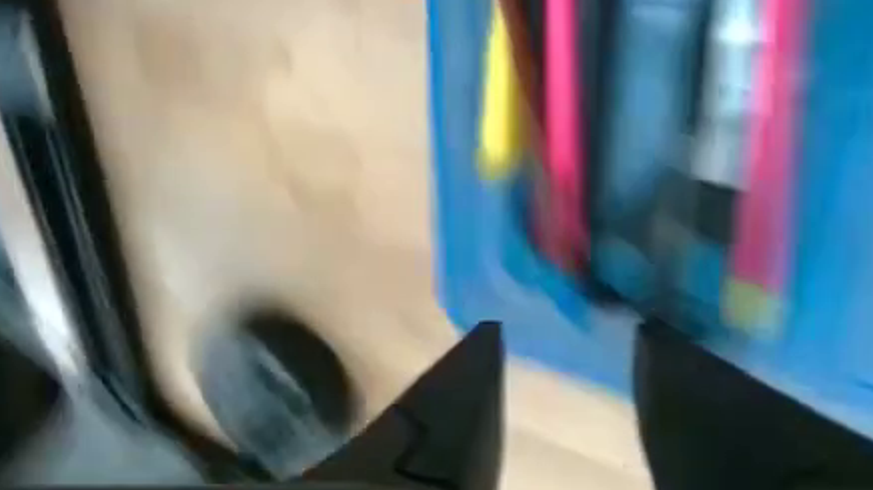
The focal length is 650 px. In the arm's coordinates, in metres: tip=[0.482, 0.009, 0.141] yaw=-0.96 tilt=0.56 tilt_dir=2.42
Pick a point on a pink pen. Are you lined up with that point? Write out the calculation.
Pink pen: at (563, 119)
Spot straight below the gripper: (748, 124)
Error right in the image ≈ -0.065 m
Error up in the image ≈ -0.007 m
Image right, in the arm's axes = (cos(yaw), sin(yaw)) = (cos(-0.96), sin(-0.96)) = (0.574, -0.819)
Image up, in the arm's axes = (-sin(yaw), cos(yaw)) = (0.819, 0.574)
Move = error right × image right + error up × image up = -0.065 × (0.574, -0.819) + (-0.007) × (0.819, 0.574) = (-0.043, 0.049) m
Goal = tip + move = (0.482, 0.009) + (-0.043, 0.049) = (0.439, 0.058) m
Length of the move = √((-0.043)² + 0.049²) = 0.065 m
Lined up (within 0.02 m)? 0.065 ≥ 0.02, so no
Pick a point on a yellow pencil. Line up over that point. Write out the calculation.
Yellow pencil: at (501, 109)
Spot straight below the gripper: (748, 124)
Error right in the image ≈ -0.092 m
Error up in the image ≈ -0.008 m, after correcting for the viewing angle (in raw pixels, the point is above the landing spot)
Image right, in the arm's axes = (cos(yaw), sin(yaw)) = (cos(-0.96), sin(-0.96)) = (0.574, -0.819)
Image up, in the arm's axes = (-sin(yaw), cos(yaw)) = (0.819, 0.574)
Move = error right × image right + error up × image up = -0.092 × (0.574, -0.819) + (-0.008) × (0.819, 0.574) = (-0.059, 0.071) m
Goal = tip + move = (0.482, 0.009) + (-0.059, 0.071) = (0.423, 0.080) m
Length of the move = √((-0.059)² + 0.071²) = 0.092 m
Lined up already (within 0.02 m)? 0.092 ≥ 0.02, so no
